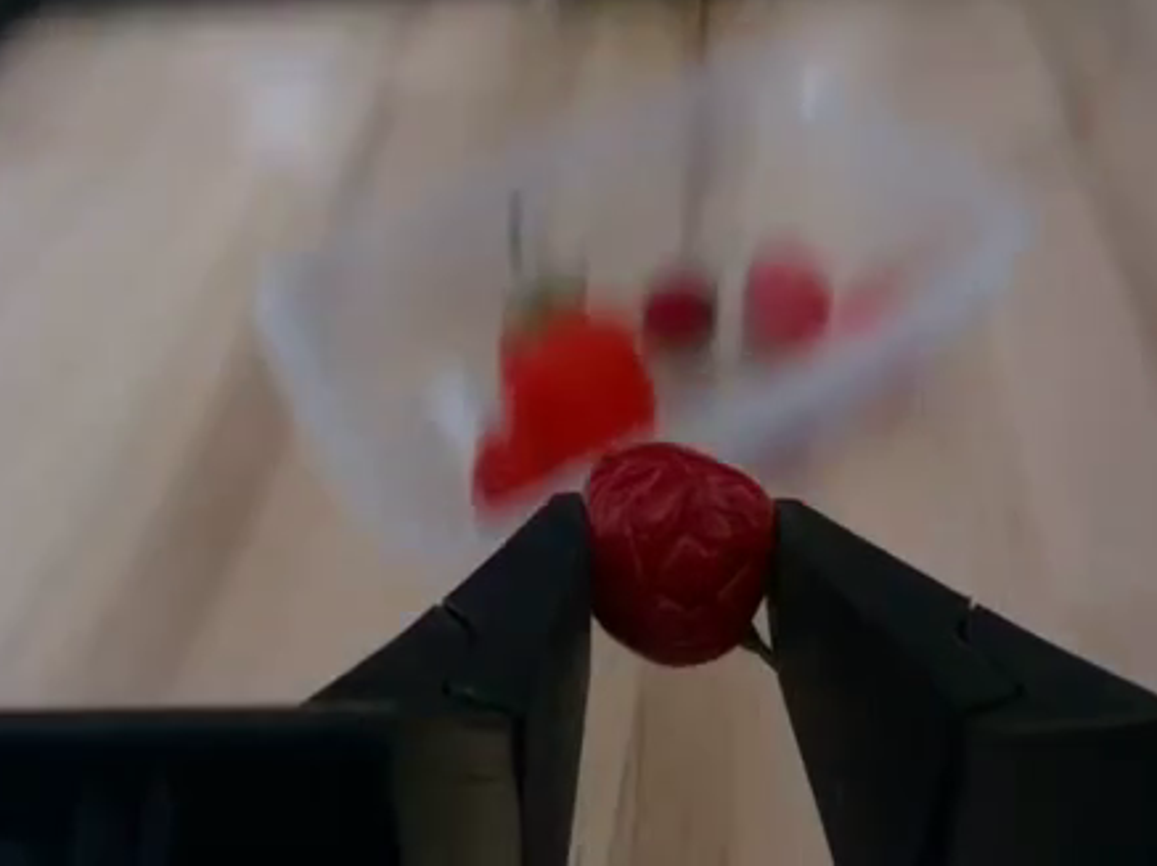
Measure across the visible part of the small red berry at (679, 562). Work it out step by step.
Real size ≈ 2.5 cm
Opposite edges: (679, 446), (679, 666)
Apparent size = 666 - 446 = 220 px
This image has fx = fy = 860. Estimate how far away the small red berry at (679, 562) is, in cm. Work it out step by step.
Depth = focal length · real size / apparent size = 860 · 2.5 / 220 = 9.8 cm
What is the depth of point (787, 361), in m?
0.248
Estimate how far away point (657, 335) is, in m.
0.252
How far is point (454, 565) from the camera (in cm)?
21.7
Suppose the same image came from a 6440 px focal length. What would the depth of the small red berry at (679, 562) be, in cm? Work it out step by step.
Depth = focal length · real size / apparent size = 6440 · 2.5 / 220 = 73.2 cm
